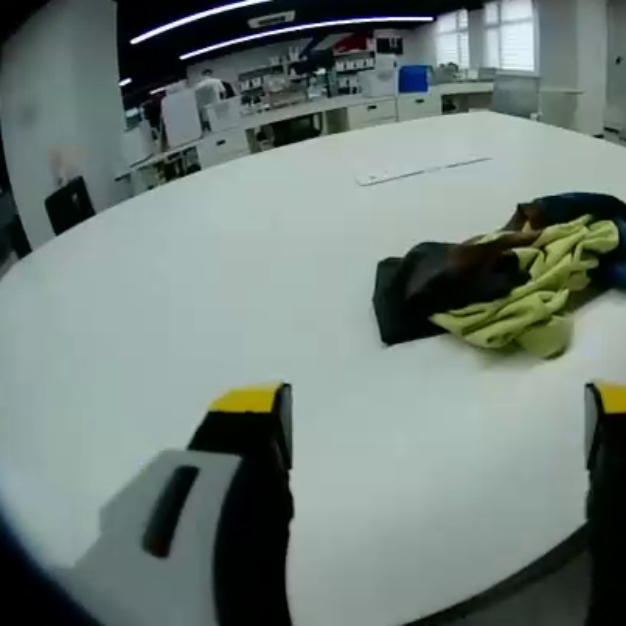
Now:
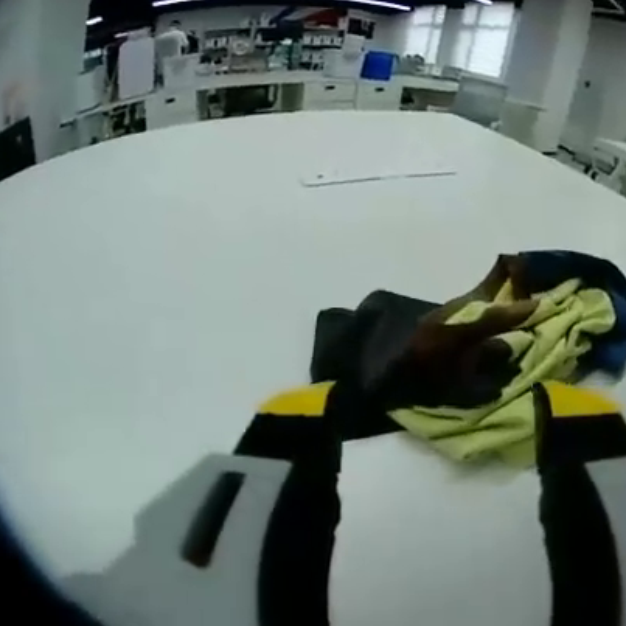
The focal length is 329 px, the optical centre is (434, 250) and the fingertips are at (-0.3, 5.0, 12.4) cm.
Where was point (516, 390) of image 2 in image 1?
[527, 289]
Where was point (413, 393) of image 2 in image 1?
[448, 302]
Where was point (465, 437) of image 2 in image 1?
[488, 327]
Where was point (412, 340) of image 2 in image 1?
[444, 263]
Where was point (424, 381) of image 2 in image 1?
[456, 292]
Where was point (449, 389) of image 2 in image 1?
[473, 291]
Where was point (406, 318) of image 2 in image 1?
[442, 253]
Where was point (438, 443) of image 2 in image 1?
[469, 336]
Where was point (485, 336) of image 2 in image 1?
[499, 251]
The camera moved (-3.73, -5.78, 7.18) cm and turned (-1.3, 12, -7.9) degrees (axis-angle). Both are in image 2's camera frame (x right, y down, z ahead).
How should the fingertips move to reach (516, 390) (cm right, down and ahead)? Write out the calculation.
Same point in image 1: (527, 289)
Lens distortion: too large to triangulate
Depth ≈ 19.2 cm
Right of the camera ≈ 5.3 cm
Down from the camera ≈ 9.0 cm
From the fingertips = (right, down, depth) − fingertips = (5.3, 9.0, 19.2) − (-0.3, 5.0, 12.4) = (5.6, 4.0, 6.8) cm
Would the fingertips close on that exact spot? no
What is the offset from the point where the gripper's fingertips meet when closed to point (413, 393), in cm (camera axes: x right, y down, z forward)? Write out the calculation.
Same point in image 1: (448, 302)
Lens distortion: too large to triangulate
Depth ≈ 19.3 cm
Right of the camera ≈ -1.3 cm
Down from the camera ≈ 9.0 cm
From the fingertips = (right, down, depth) − fingertips = (-1.3, 9.0, 19.3) − (-0.3, 5.0, 12.4) = (-1.0, 4.0, 6.9) cm
Would the fingertips close on that exact spot? no
